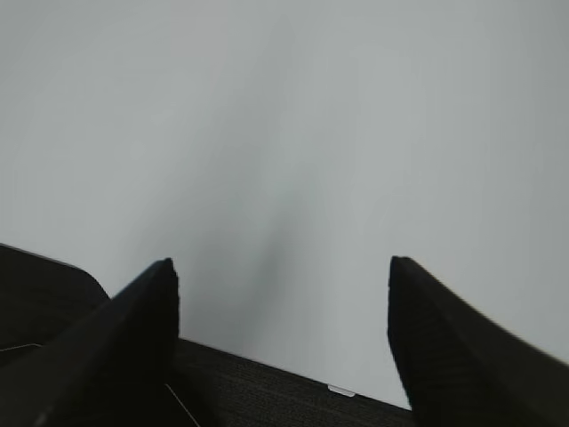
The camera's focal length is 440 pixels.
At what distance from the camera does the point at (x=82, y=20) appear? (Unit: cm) 38.7
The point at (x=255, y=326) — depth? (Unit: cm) 30.8
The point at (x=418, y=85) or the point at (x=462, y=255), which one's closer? point at (x=462, y=255)
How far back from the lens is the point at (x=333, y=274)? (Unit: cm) 32.5
